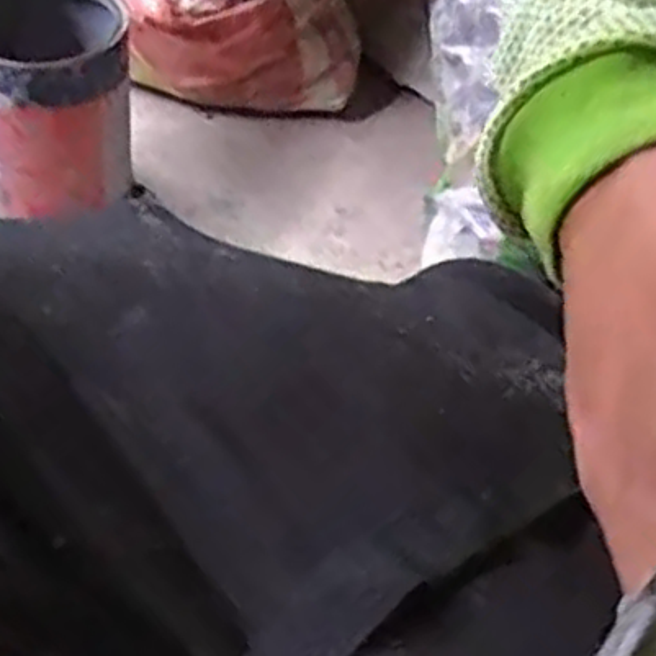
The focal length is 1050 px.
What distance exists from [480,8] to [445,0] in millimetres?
36

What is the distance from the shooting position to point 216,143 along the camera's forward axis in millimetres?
1129

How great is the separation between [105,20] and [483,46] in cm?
33.8

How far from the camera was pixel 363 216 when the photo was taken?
3.715 feet

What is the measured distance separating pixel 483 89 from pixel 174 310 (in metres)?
0.646

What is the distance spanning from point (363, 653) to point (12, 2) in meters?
0.784

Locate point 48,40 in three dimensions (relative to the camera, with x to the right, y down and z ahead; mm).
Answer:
(-244, -252, 893)

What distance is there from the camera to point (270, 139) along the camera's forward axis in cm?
115.9

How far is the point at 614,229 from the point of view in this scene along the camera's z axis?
24.6cm

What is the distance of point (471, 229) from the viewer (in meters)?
0.968

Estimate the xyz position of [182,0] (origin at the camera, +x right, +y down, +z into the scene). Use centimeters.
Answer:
(-14.9, -33.3, 105.5)

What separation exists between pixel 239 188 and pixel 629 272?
871 millimetres

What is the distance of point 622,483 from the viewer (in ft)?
0.794

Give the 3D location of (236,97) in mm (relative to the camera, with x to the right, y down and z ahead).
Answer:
(-103, -256, 1157)

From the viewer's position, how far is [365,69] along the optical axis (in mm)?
1195

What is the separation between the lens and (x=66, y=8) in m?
0.919

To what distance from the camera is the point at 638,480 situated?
23.8cm

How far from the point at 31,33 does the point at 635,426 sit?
78.4cm
